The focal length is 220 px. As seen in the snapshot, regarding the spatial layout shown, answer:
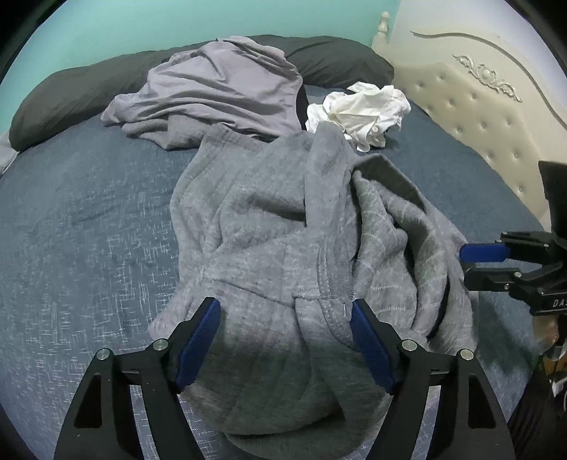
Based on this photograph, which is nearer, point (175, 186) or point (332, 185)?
point (332, 185)

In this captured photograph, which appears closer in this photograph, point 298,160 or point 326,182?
point 326,182

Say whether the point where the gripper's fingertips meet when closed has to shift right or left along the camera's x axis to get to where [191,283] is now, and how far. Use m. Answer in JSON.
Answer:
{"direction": "left", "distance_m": 0.062}

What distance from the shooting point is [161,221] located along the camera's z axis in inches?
9.49

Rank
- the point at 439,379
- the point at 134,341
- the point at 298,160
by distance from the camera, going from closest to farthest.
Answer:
1. the point at 439,379
2. the point at 134,341
3. the point at 298,160

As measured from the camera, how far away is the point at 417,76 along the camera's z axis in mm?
723

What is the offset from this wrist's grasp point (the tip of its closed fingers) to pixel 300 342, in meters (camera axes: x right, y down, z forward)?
(0.010, 0.025, -0.012)

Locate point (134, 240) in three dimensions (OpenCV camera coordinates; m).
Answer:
(-0.178, -0.001, 0.217)

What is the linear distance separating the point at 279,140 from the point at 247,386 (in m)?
0.295

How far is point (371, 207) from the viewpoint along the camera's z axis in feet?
0.512

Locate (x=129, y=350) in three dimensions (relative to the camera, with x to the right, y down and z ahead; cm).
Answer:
(-14.6, 10.3, 14.8)

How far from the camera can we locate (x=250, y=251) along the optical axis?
0.161m

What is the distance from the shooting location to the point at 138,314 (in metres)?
0.171

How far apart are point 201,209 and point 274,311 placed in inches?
6.39

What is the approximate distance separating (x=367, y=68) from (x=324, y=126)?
0.847 meters

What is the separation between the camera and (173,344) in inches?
2.72

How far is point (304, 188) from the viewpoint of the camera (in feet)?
0.790

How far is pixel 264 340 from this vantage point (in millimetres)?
116

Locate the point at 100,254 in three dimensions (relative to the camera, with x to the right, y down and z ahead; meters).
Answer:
(-0.223, 0.016, 0.195)

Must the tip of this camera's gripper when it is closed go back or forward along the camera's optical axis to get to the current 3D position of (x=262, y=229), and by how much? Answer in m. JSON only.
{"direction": "forward", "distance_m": 0.077}

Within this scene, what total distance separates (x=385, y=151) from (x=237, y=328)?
51.4 cm

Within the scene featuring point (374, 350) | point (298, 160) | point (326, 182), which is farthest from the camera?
point (298, 160)

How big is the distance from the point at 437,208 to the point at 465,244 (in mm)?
254

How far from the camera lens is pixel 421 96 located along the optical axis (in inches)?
30.44

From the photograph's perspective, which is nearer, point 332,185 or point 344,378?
point 344,378

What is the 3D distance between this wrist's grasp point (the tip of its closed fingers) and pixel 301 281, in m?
0.016

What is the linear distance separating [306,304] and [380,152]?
0.461 meters
